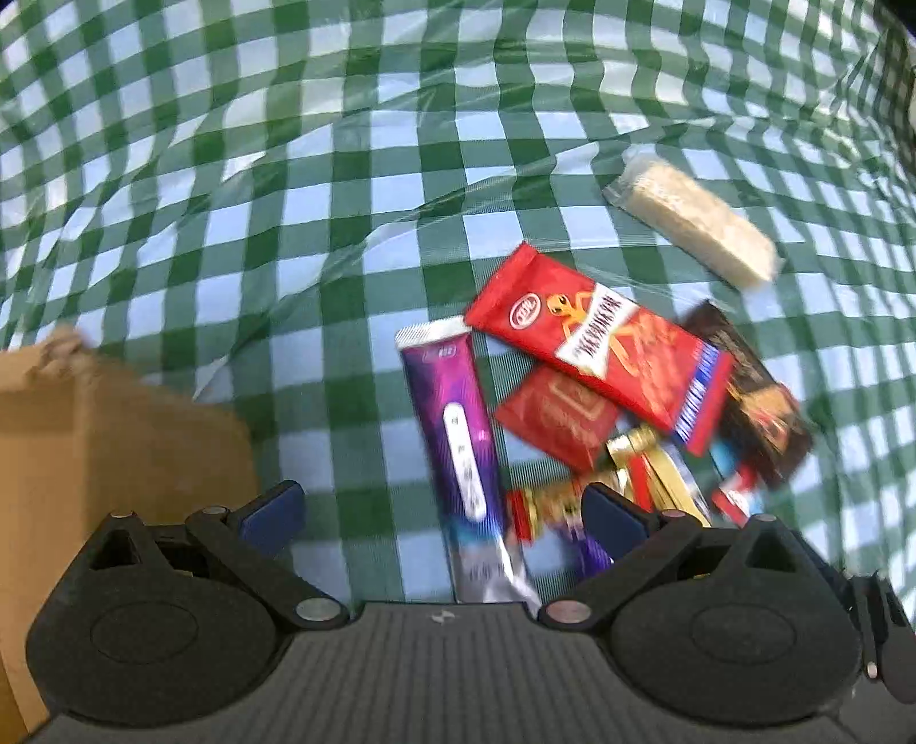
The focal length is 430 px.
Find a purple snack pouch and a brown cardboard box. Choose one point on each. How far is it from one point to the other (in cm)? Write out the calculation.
Purple snack pouch: pixel (488, 566), depth ≈ 19.1 cm
Brown cardboard box: pixel (93, 443), depth ≈ 9.1 cm
Difference across the image ≈ 14.1 cm
Depth difference = 19.1 − 9.1 = 10.0 cm
Total distance = √(difference across the image² + depth difference²) = √(14.1² + 10.0²) = 17.3 cm
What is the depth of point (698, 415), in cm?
18.6
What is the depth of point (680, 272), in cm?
23.2
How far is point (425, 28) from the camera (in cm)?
23.6
